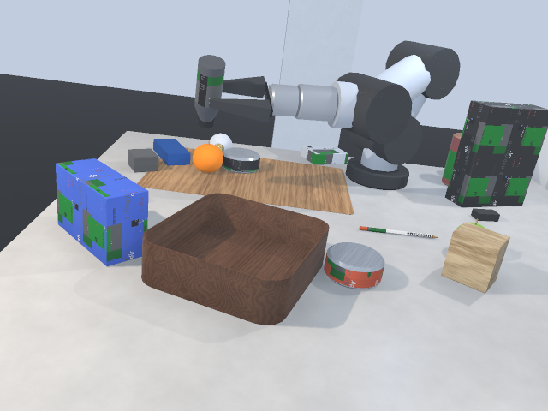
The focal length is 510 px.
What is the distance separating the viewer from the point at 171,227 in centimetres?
72.0

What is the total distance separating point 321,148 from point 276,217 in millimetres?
521

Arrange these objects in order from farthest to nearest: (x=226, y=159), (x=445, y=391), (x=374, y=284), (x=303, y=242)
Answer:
(x=226, y=159), (x=303, y=242), (x=374, y=284), (x=445, y=391)

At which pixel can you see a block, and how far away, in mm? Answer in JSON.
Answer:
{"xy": [142, 160], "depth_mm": 1027}

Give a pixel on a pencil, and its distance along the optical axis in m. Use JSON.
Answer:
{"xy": [396, 232], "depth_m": 0.899}

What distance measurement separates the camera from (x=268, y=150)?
1.30m

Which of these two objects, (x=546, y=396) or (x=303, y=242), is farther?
(x=303, y=242)

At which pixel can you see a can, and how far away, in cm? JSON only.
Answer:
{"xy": [241, 160], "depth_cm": 108.8}

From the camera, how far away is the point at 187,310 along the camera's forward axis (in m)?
0.62

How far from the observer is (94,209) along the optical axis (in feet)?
2.23

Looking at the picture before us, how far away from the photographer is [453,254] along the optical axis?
75.9 cm

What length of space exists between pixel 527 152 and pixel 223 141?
66.6 cm

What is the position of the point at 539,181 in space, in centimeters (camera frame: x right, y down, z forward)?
(69.5, -6.2, 131.8)

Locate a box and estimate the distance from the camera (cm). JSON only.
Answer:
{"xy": [497, 154], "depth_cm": 105.3}

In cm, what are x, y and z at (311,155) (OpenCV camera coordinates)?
(9.1, -12.3, 124.2)

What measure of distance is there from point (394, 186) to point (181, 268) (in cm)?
63.7

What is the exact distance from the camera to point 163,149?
1.11 m

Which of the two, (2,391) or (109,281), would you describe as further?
(109,281)

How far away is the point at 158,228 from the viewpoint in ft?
2.25

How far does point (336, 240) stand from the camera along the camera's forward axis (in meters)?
0.85

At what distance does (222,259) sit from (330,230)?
0.23 m
